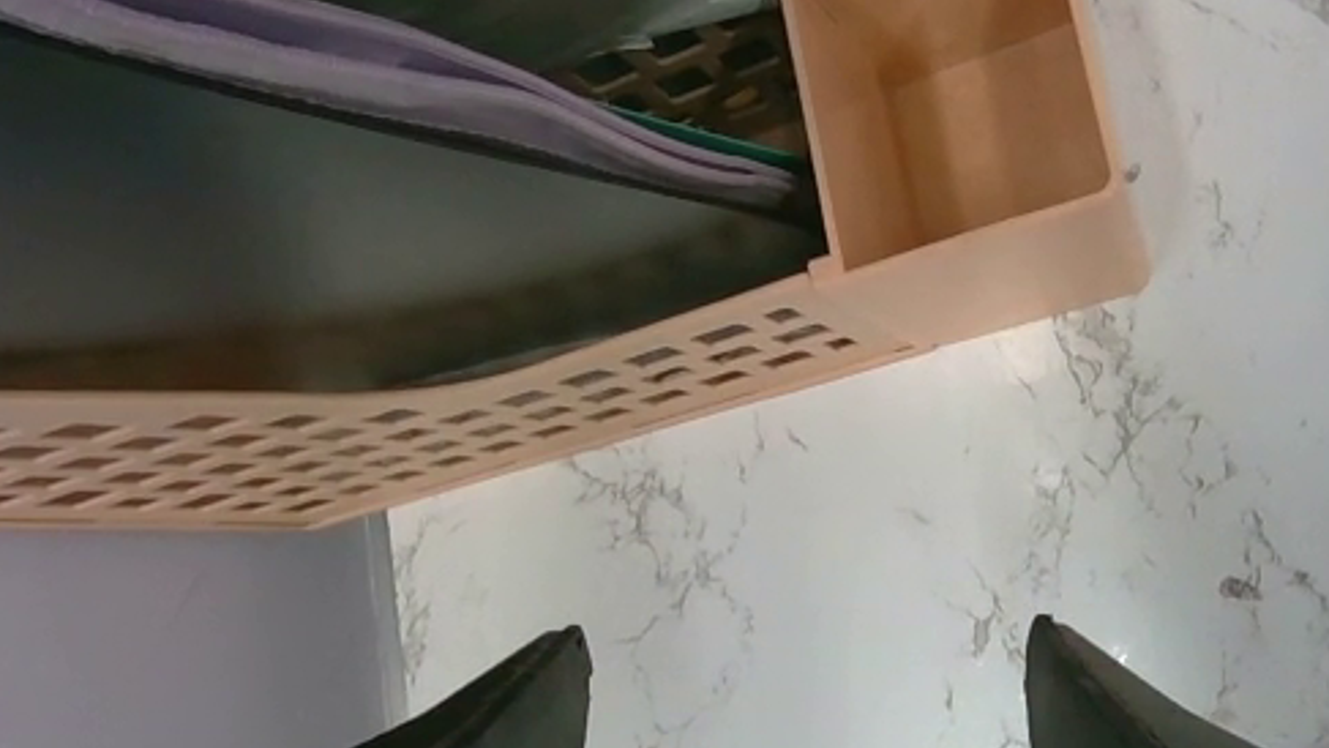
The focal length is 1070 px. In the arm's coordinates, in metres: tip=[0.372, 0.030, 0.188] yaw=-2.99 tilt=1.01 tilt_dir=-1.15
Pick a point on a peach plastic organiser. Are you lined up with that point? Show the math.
Peach plastic organiser: at (959, 12)
Going straight down, the gripper lands at: (1045, 624)
Gap right in the image ≈ -0.011 m
Gap up in the image ≈ 0.167 m
Image right, in the arm's axes = (cos(yaw), sin(yaw)) = (cos(-2.99), sin(-2.99)) = (-0.989, -0.151)
Image up, in the arm's axes = (-sin(yaw), cos(yaw)) = (0.151, -0.989)
Move = gap right × image right + gap up × image up = -0.011 × (-0.989, -0.151) + 0.167 × (0.151, -0.989) = (0.036, -0.164) m
Target = tip + move = (0.372, 0.030) + (0.036, -0.164) = (0.408, -0.134) m
Distance to move = √(0.036² + (-0.164)²) = 0.168 m
Lined up (within 0.02 m)? 0.168 ≥ 0.02, so no
